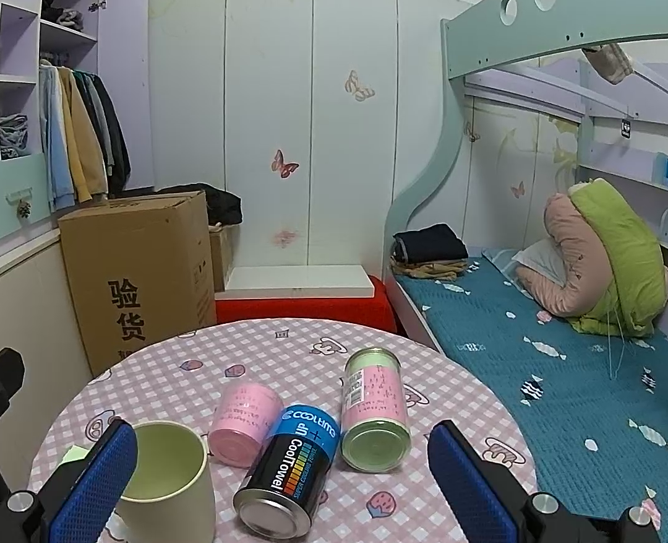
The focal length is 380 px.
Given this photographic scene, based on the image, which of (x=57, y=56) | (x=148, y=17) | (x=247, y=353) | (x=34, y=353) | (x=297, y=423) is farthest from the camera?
(x=148, y=17)

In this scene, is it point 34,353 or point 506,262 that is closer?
point 34,353

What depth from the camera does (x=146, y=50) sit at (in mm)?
1387

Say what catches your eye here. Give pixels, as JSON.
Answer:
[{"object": "cup", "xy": [169, 493]}]

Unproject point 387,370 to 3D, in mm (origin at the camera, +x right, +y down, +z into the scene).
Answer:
(59, 105, 400)

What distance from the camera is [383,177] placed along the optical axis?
71.25 inches

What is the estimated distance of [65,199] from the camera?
1091 mm

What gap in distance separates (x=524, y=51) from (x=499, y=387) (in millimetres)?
1041

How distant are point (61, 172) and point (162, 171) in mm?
626

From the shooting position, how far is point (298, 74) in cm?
159.9

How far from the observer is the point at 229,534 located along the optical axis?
0.258 metres

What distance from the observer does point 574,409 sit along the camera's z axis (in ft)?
2.750

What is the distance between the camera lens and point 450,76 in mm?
1608

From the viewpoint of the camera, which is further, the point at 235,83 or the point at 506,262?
the point at 506,262

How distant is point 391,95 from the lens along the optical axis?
66.02 inches

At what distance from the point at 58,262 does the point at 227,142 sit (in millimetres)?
949

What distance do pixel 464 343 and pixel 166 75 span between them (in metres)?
1.689

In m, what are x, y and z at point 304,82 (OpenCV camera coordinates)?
(-0.110, -0.880, 1.614)
